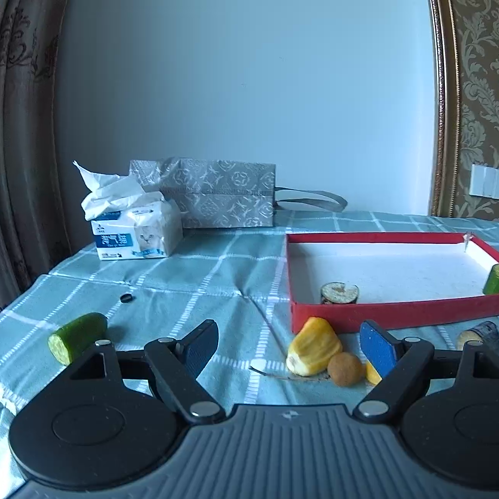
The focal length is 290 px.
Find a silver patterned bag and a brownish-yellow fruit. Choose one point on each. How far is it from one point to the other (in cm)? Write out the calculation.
Silver patterned bag: pixel (212, 193), depth ≈ 50.7 cm
Brownish-yellow fruit: pixel (345, 369), depth ≈ 19.3 cm
Offset across the image ≈ 26.8 cm
Depth offset = 50.7 − 19.3 = 31.4 cm
Distance = √(offset across the image² + depth offset²) = √(26.8² + 31.4²) = 41.3 cm
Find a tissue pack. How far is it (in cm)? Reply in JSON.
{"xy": [149, 231], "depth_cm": 38.4}
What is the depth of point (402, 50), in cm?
61.5
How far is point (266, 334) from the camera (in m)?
0.256
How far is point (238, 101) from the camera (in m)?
0.710
